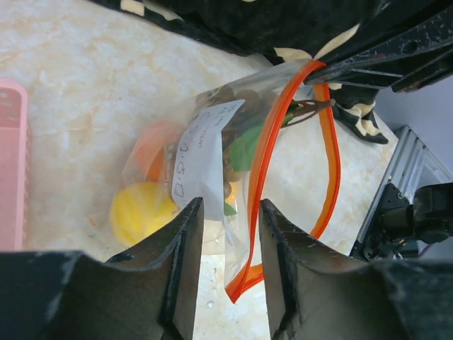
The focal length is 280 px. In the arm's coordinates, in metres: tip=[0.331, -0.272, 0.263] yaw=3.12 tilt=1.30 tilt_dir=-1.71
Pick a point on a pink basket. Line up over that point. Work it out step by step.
Pink basket: at (15, 111)
Spot straight below the gripper: (211, 219)
Offset right in the picture: about -0.181 m
Offset up in the picture: about 0.134 m
Picture right, in the arm's axes = (cos(yaw), sin(yaw)) = (cos(3.12), sin(3.12)) = (-1.000, 0.022)
Picture up, in the arm's axes = (-sin(yaw), cos(yaw)) = (-0.022, -1.000)
Move = offset right * picture right + offset up * picture up = -0.181 * (-1.000, 0.022) + 0.134 * (-0.022, -1.000) = (0.178, -0.138) m
Goal = tip + move = (0.331, -0.272) + (0.178, -0.138) = (0.509, -0.410) m
Distance to move = sqrt(0.178^2 + (-0.138)^2) = 0.225 m
Lined up before moving (within 0.02 m)? 0.225 >= 0.02, so no
